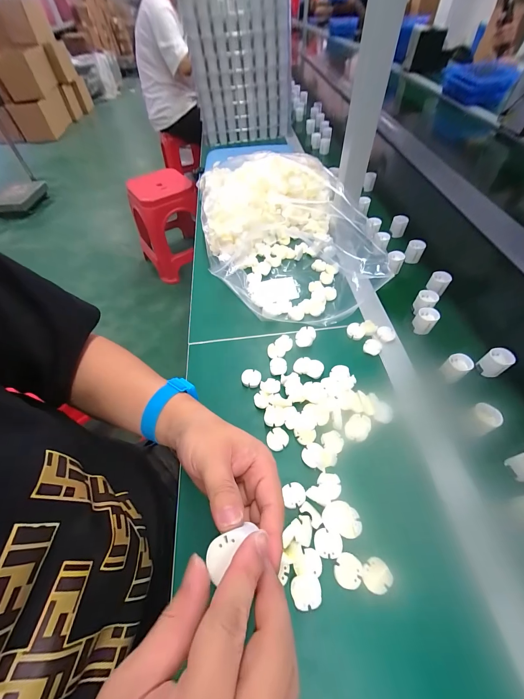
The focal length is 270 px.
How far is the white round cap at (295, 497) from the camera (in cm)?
30.9
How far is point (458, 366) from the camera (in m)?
0.38
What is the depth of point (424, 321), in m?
0.43
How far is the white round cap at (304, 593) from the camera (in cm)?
25.8
